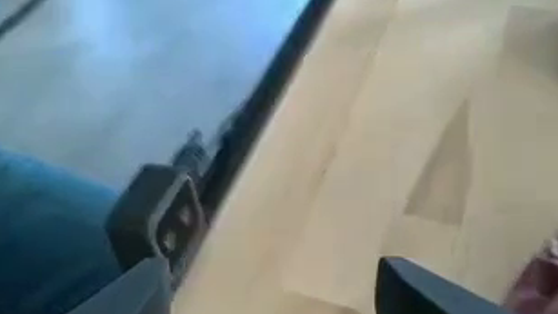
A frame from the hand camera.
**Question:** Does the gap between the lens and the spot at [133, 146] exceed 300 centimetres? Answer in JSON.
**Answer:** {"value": false}

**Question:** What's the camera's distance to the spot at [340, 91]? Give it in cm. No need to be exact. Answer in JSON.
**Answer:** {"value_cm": 42}

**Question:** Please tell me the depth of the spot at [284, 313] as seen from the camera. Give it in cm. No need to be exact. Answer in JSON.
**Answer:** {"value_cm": 29}

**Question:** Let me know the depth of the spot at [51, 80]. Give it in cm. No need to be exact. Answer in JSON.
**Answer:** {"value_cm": 207}

